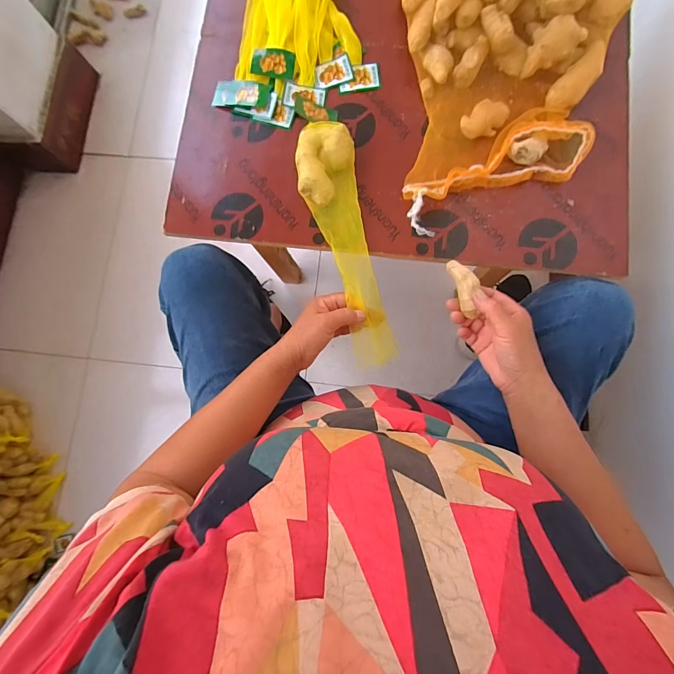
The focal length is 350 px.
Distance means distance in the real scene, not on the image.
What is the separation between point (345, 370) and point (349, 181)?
527 mm

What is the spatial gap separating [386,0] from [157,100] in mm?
837

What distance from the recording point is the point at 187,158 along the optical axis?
1.598 ft

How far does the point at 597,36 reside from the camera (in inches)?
17.46

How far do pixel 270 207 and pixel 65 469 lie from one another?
34.86 inches

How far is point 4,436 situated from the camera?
2.761ft

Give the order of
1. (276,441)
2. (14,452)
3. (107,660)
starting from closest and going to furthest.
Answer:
1. (107,660)
2. (276,441)
3. (14,452)

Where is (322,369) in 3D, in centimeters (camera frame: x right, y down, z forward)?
(-3.6, 8.3, 90.0)

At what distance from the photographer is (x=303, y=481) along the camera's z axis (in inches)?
9.14

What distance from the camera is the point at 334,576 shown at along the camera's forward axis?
0.627ft

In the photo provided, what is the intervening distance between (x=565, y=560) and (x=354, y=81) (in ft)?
1.887

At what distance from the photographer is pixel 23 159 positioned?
1.018 meters

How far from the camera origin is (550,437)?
0.369 m

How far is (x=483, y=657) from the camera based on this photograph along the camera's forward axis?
16.7 centimetres

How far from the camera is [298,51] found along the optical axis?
49.3 cm

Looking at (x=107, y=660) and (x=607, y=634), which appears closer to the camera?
(x=107, y=660)

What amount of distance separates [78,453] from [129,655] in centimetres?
96.3

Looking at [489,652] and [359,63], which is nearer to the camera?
[489,652]

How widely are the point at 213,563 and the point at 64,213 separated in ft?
3.835

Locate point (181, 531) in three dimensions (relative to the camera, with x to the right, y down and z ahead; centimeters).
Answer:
(-10.0, 12.5, 22.7)

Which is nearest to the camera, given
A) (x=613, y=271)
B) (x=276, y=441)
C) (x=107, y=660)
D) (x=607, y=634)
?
(x=107, y=660)

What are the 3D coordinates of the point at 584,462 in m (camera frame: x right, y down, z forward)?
(0.251, 0.128, 0.357)

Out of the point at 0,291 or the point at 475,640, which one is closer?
the point at 475,640
